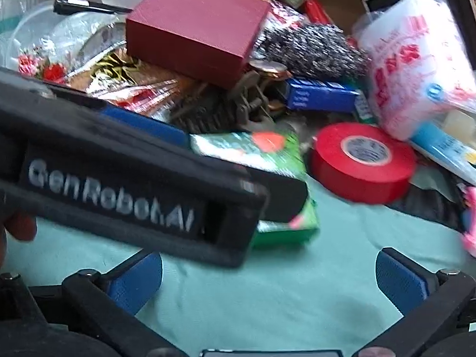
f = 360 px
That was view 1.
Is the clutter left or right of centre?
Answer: right
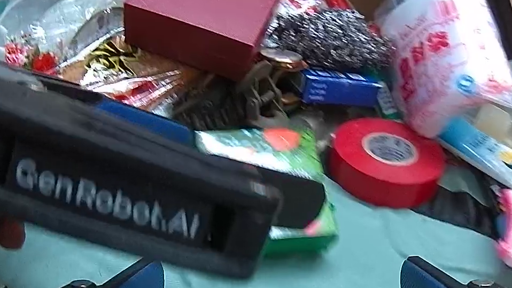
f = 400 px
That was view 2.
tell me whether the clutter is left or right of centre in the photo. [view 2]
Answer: right
